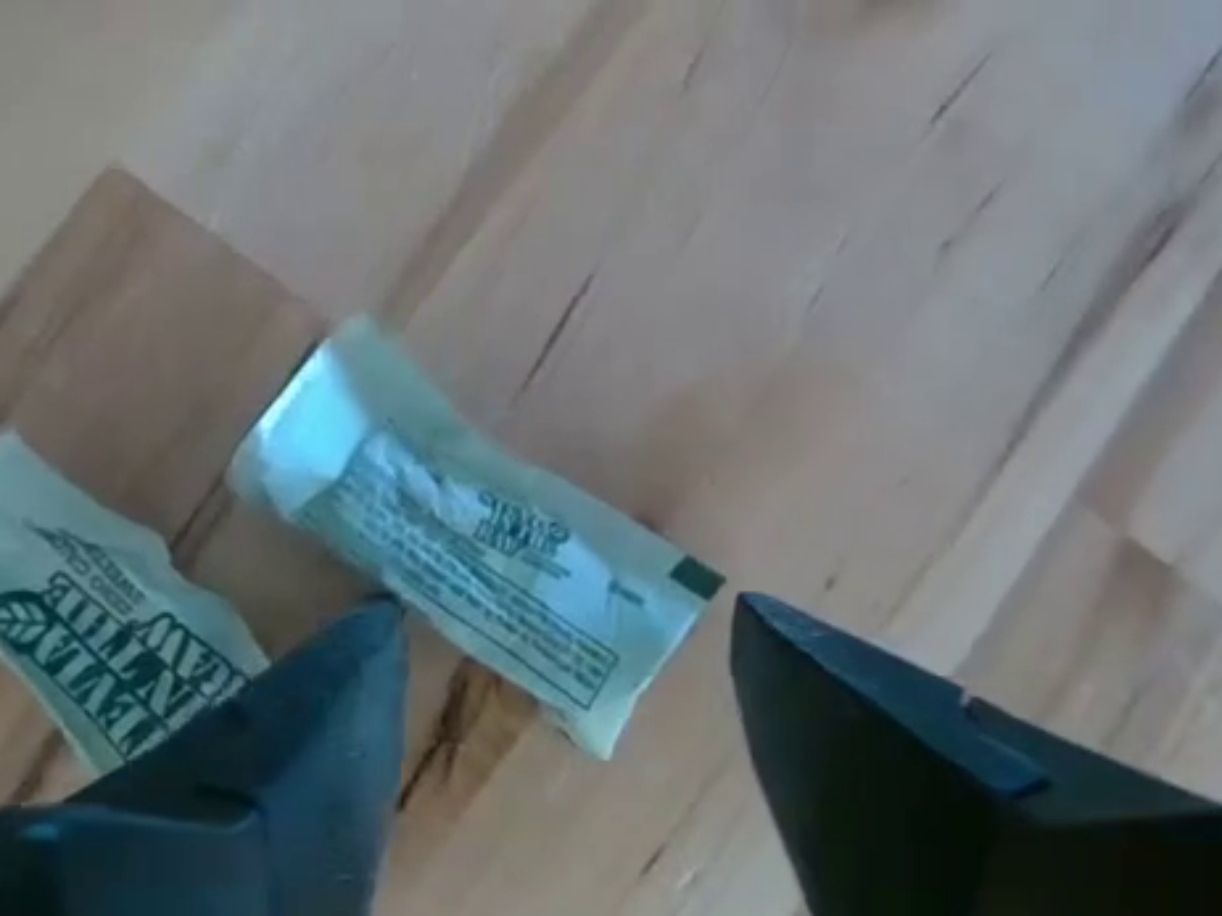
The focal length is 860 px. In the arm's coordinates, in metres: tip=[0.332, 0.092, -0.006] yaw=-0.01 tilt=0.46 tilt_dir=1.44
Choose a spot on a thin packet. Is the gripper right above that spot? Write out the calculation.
Thin packet: pixel (542, 579)
Spot straight below the gripper: (580, 623)
Offset right in the image ≈ -0.006 m
Offset up in the image ≈ 0.006 m
Image right, in the arm's axes = (cos(yaw), sin(yaw)) = (cos(-0.01), sin(-0.01)) = (1.000, -0.010)
Image up, in the arm's axes = (-sin(yaw), cos(yaw)) = (0.010, 1.000)
Move = offset right × image right + offset up × image up = -0.006 × (1.000, -0.010) + 0.006 × (0.010, 1.000) = (-0.006, 0.006) m
Target = tip + move = (0.332, 0.092) + (-0.006, 0.006) = (0.326, 0.098) m
Distance to move = √((-0.006)² + 0.006²) = 0.008 m
Lined up (within 0.02 m)? 0.008 < 0.02, so yes
